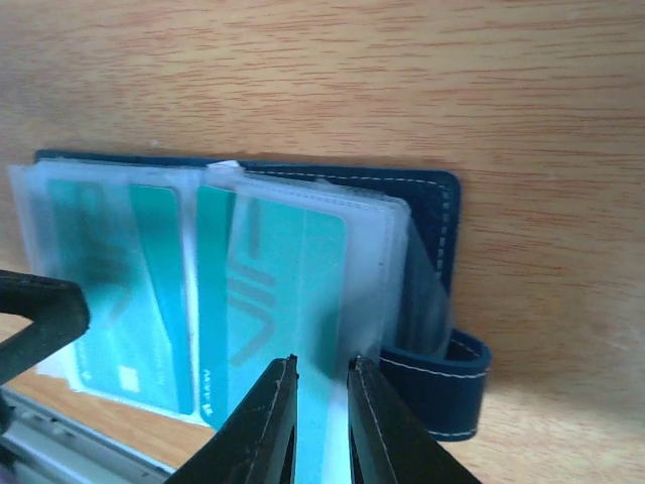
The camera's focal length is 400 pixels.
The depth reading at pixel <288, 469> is 8.5cm.
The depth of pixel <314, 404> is 11.0cm.
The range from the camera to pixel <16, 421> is 24.5cm.
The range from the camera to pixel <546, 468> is 10.3cm.
